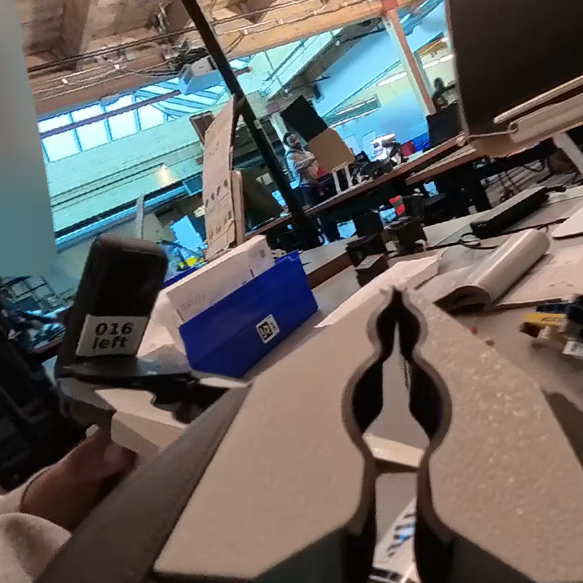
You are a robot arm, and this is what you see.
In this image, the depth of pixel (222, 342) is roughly 27.7 inches.
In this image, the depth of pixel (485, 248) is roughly 26.2 inches.
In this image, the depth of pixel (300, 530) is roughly 2.7 inches.
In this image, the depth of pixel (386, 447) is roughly 12.9 inches.
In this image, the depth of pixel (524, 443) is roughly 3.0 inches.
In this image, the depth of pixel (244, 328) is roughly 29.0 inches.
